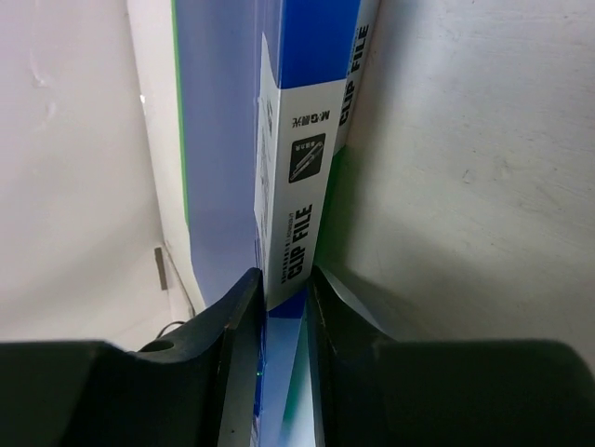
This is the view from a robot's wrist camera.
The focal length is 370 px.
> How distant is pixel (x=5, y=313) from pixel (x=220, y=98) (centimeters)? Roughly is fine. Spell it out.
sixty centimetres
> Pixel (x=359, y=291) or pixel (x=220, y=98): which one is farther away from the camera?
pixel (x=220, y=98)
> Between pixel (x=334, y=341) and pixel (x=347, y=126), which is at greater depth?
pixel (x=347, y=126)
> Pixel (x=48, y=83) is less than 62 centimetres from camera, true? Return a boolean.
true
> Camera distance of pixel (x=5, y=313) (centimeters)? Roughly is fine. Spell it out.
fifty-eight centimetres
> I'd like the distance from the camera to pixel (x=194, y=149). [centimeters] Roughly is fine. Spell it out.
thirty centimetres
